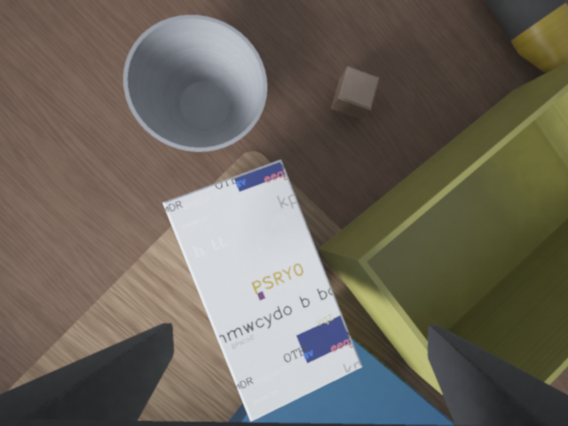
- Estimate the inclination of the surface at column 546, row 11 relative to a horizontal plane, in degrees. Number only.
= 26
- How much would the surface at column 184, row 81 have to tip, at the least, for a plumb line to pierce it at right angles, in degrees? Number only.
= 55
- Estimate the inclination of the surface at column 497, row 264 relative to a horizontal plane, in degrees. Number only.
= 0
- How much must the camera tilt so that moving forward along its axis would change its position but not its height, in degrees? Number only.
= 84
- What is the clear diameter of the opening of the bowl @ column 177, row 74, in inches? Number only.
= 3.3
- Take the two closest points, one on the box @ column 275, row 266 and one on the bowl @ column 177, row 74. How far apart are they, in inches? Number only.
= 1.2
